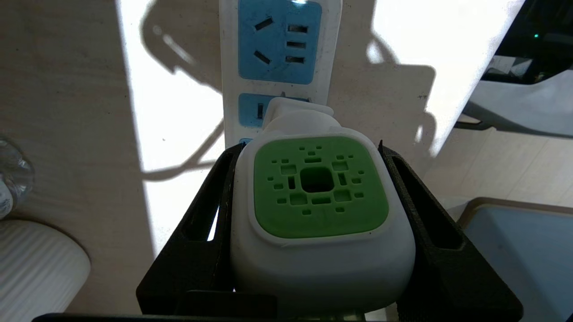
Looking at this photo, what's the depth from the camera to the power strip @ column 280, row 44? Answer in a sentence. The z-distance from the camera to the power strip @ column 280, row 44 is 13.7 centimeters.
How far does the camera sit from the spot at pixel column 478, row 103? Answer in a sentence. Along the camera's viewing axis, the spot at pixel column 478, row 103 is 63.9 centimeters out.
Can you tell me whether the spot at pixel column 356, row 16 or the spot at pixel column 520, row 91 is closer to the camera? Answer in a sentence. Depth-wise, of the spot at pixel column 356, row 16 and the spot at pixel column 520, row 91, the nearer is the spot at pixel column 356, row 16.
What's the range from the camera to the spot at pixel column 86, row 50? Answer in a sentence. From the viewpoint of this photo, the spot at pixel column 86, row 50 is 17.5 centimeters away.
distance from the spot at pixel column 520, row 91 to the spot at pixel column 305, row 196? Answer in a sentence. The estimated distance from the spot at pixel column 305, row 196 to the spot at pixel column 520, row 91 is 75.8 centimeters.
